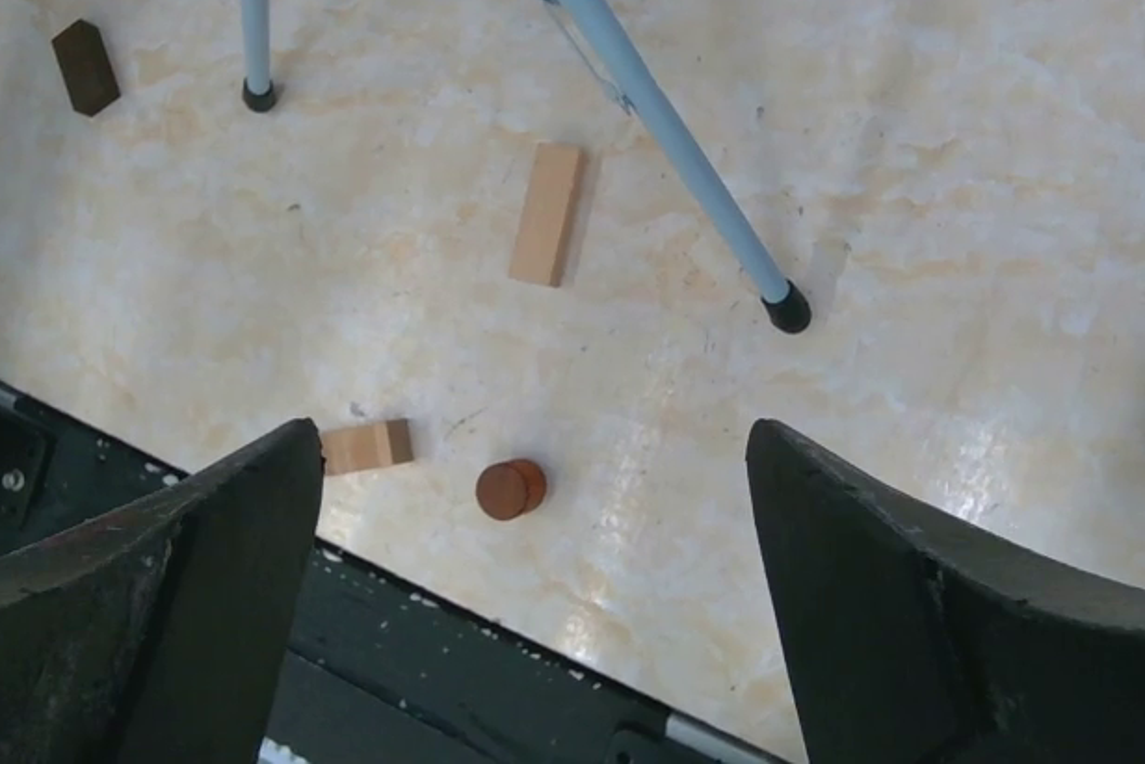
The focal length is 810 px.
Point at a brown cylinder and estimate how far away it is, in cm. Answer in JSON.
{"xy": [510, 487], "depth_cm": 41.0}
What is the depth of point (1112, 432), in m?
0.356
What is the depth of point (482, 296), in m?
0.454
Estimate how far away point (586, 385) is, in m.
0.432
